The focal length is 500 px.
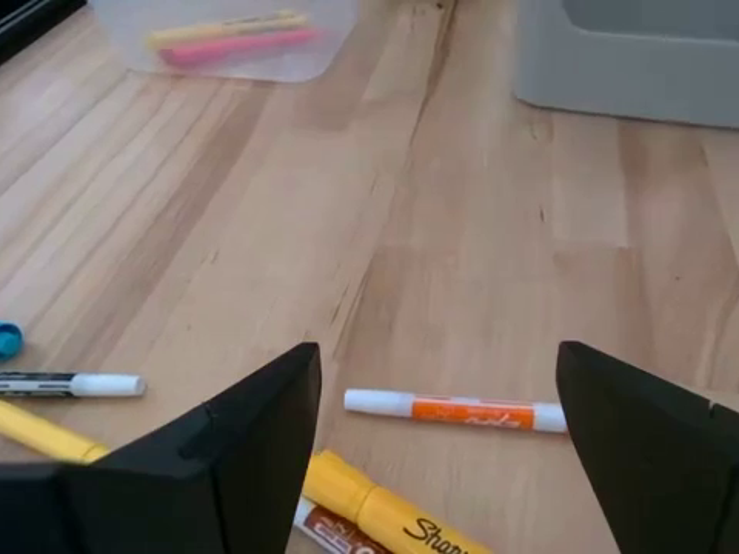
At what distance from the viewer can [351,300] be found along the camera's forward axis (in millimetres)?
250

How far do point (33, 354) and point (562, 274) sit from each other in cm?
26.3

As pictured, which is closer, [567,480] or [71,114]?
[567,480]

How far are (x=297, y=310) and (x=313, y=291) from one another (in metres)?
0.01

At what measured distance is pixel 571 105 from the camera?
33.5 cm

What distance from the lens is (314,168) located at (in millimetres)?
322

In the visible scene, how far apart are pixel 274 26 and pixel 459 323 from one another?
0.27m

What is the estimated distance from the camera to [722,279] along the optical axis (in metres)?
0.23

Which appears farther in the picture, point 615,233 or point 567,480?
point 615,233

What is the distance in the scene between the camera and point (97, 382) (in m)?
0.23

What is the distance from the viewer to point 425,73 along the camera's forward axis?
38.5cm

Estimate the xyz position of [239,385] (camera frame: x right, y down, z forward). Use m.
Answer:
(-0.021, 0.018, 0.084)

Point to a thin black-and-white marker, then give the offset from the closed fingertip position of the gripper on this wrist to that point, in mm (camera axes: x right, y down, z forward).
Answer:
[26,383], offset (-167, 27, 118)

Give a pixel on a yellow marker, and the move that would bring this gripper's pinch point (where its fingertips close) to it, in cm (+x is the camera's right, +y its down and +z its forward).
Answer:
[362, 508], offset (-1.9, 6.1, 6.4)

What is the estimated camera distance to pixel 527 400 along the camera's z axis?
0.675 feet

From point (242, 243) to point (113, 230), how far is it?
83 mm

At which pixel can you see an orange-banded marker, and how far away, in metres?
(459, 411), 0.199 metres

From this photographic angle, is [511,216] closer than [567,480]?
No

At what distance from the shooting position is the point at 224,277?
26.9 cm

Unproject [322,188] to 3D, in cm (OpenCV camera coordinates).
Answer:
(-2.8, -5.4, 30.8)
